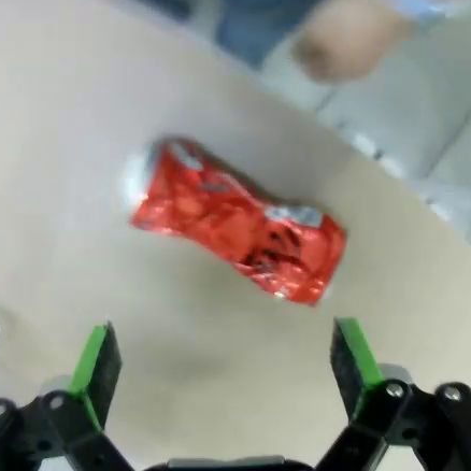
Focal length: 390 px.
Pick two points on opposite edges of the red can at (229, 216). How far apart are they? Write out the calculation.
True size: about 13.6 cm
Edges: (133, 168), (335, 269)
Size in the image = sqrt((335 - 133)^2 + (269 - 168)^2) = 226 px
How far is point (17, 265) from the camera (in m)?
0.253
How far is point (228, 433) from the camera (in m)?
0.275
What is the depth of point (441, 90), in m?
1.070
